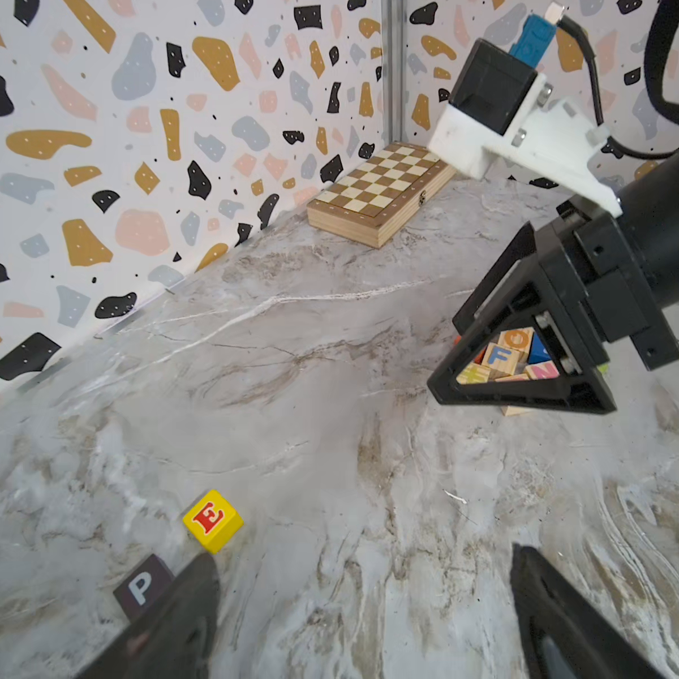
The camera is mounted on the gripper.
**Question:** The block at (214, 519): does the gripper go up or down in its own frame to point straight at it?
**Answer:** Down

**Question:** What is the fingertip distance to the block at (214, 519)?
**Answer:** Roughly 21.6 cm

